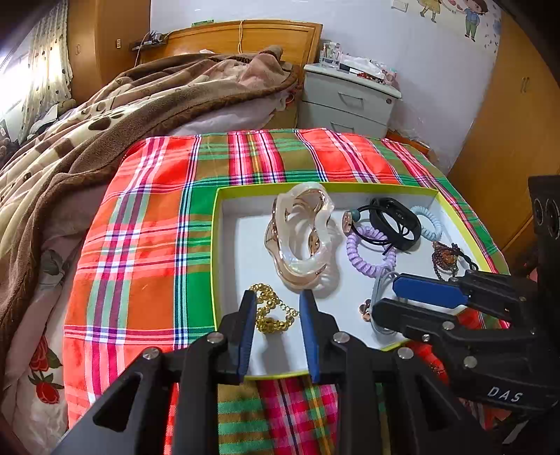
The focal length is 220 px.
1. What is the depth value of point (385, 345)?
The depth is 13.5 cm.
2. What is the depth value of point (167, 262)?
The depth is 16.4 cm.
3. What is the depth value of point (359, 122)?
The depth is 75.0 cm.
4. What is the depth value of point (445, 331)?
The depth is 7.7 cm.
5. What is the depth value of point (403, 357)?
The depth is 6.2 cm.
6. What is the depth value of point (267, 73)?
The depth is 61.1 cm.
